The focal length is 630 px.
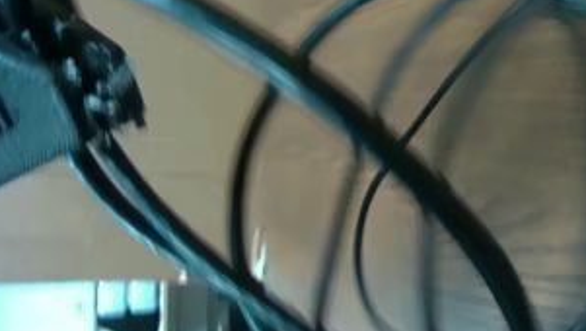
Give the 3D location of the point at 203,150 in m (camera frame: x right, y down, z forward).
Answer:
(-0.122, -0.020, 0.949)

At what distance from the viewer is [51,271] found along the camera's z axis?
0.899m

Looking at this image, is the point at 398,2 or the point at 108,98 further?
the point at 398,2

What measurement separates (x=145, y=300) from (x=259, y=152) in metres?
0.665

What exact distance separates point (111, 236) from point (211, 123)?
0.670 ft

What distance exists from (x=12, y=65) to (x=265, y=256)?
83.4 centimetres

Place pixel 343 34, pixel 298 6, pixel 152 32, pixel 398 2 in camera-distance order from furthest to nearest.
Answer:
pixel 152 32 → pixel 298 6 → pixel 343 34 → pixel 398 2

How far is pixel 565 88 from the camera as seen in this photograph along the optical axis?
0.312m

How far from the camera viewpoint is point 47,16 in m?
0.140

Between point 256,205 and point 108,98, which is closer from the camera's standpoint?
point 108,98

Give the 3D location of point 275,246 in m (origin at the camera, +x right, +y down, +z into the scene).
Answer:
(-0.021, 0.113, 0.898)

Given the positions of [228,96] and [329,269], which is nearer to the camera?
[329,269]

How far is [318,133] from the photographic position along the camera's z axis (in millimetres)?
721

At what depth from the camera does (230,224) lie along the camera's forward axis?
96.6 cm

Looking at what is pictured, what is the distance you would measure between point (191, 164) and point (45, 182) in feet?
0.600

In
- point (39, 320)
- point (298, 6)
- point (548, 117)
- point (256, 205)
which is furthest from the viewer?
point (39, 320)

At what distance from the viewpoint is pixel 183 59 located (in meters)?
0.932

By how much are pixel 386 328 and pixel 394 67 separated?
22.0 centimetres

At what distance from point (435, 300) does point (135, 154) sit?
1.898ft

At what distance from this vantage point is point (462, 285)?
40.9cm

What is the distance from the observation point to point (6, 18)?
0.478 feet

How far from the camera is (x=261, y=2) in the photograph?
3.122 feet

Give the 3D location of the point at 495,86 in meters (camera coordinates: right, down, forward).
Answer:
(0.125, -0.049, 0.377)
